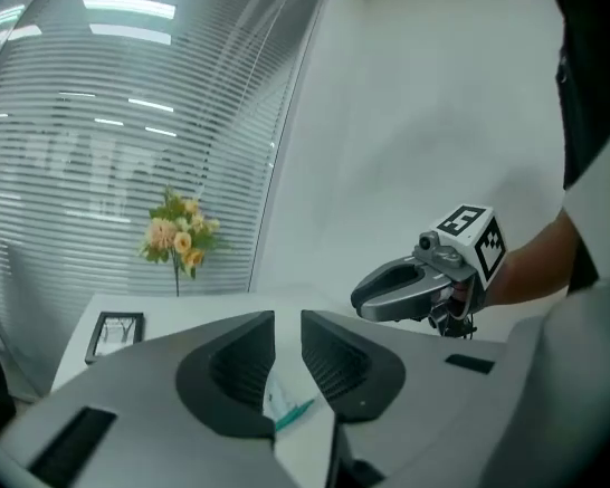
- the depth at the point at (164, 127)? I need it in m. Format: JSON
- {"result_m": 0.312}
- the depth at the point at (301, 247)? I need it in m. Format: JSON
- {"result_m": 0.730}
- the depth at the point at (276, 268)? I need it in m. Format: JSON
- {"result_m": 0.685}
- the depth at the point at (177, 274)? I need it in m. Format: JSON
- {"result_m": 0.434}
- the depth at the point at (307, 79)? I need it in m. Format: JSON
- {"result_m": 0.492}
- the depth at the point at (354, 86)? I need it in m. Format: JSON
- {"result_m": 0.610}
